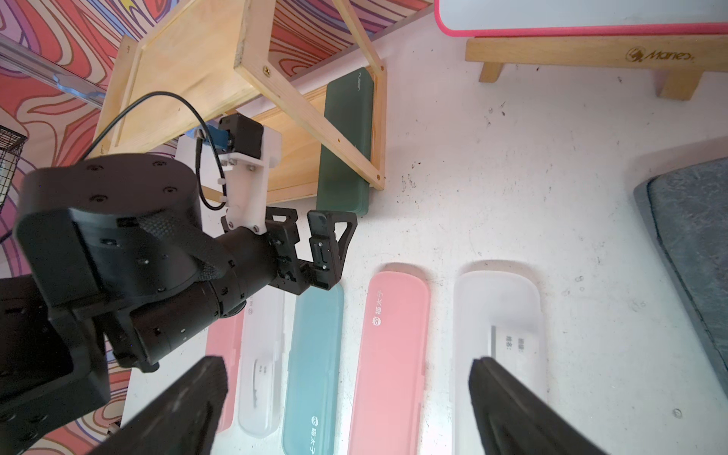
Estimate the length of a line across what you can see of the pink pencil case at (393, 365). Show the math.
Physical size ≈ 7.6 cm
Edge pixels: (358, 361), (424, 369)
Size in pixels = √((424 - 358)² + (369 - 361)²) = 66 px
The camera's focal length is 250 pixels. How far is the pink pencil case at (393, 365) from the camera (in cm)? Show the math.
Depth = focal length × physical size / size in pixels = 250 × 7.6 / 66 = 28.8 cm
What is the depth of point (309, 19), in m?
0.444
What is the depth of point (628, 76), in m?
0.245
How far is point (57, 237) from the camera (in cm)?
11.8
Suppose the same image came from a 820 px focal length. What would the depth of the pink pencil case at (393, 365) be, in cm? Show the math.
Depth = focal length × physical size / size in pixels = 820 × 7.6 / 66 = 94.4 cm
